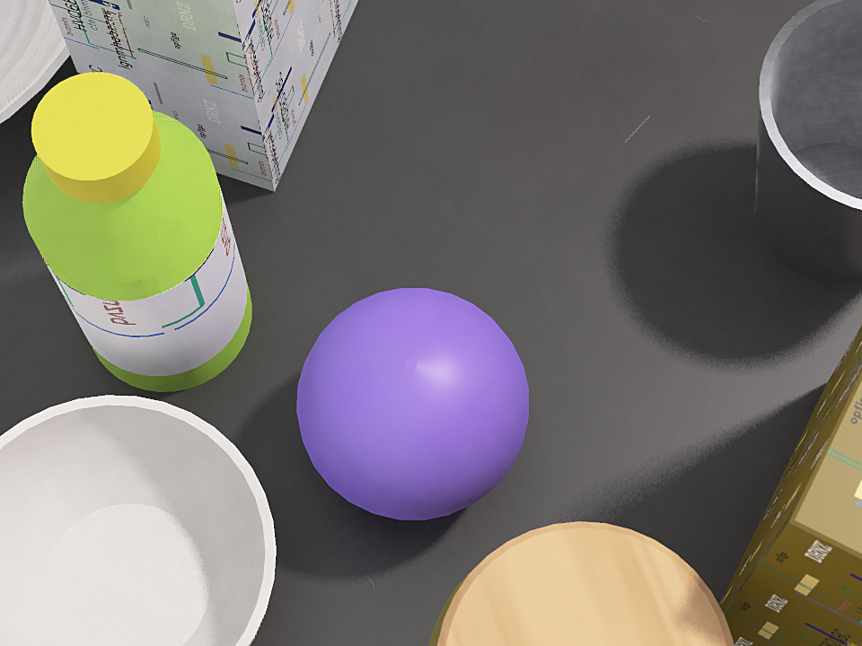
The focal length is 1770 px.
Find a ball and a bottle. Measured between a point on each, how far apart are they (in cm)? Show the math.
Ball: at (413, 404), depth ≈ 47.3 cm
Bottle: at (136, 234), depth ≈ 45.3 cm
Gap across the image ≈ 8.4 cm
Depth gap = 47.3 - 45.3 = 2.0 cm
Straight-line distance = √(gap across the image² + depth gap²) = √(8.4² + 2.0²) = 8.6 cm
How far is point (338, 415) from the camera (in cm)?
48.0
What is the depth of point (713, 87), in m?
0.580
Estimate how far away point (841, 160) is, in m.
0.566
